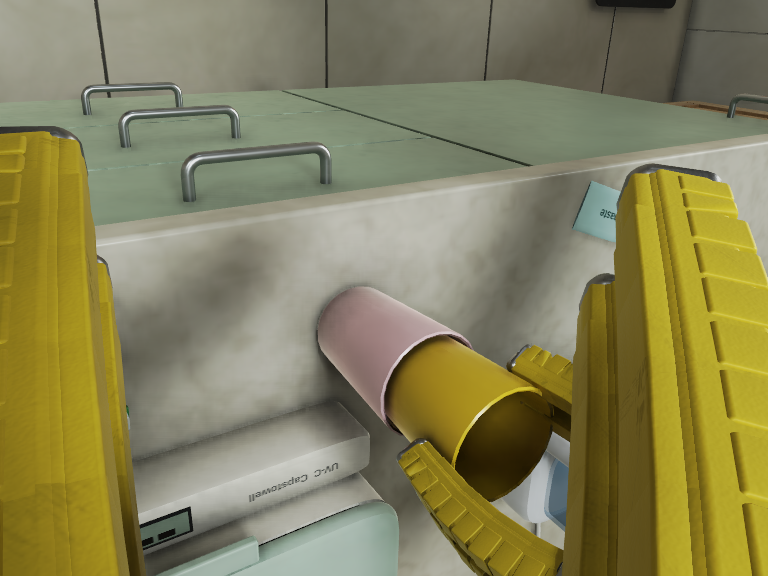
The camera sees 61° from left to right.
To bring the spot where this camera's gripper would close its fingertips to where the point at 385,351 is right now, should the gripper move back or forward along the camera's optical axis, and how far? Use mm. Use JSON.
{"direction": "forward", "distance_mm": 234}

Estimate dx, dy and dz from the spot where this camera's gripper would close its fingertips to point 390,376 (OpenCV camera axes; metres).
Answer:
(0.009, 0.063, 0.226)

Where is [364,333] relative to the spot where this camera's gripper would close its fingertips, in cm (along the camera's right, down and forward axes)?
(-0.7, 4.0, 25.6)

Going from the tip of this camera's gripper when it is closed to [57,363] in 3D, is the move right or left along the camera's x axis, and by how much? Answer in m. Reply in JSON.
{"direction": "left", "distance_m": 0.035}

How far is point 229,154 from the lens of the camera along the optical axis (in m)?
0.506

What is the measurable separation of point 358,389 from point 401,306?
0.198 ft

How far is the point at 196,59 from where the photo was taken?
110.8cm

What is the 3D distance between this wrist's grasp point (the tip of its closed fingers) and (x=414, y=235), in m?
0.324

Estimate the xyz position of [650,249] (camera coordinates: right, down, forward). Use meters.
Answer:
(0.047, -0.007, 0.113)

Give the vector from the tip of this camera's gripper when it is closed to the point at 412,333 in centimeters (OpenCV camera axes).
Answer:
(2.2, 3.9, 23.5)

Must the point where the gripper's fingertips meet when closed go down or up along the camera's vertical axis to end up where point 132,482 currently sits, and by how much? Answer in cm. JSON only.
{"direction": "down", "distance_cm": 4.5}

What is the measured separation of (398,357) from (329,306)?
0.089m

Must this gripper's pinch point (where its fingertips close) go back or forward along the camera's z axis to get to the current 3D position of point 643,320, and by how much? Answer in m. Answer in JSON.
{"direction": "back", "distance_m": 0.048}

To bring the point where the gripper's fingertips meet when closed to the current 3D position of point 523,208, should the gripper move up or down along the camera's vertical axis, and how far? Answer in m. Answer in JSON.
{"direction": "up", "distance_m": 0.052}

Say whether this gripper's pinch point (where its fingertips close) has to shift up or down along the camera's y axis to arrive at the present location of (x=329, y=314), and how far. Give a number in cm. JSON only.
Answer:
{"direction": "down", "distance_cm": 3.0}

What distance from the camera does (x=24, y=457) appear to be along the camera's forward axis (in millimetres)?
68

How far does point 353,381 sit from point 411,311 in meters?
0.058

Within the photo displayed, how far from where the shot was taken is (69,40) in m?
0.998

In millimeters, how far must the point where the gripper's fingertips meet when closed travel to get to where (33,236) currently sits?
68

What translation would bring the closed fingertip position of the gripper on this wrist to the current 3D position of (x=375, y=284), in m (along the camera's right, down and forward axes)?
(-0.001, 0.010, 0.319)
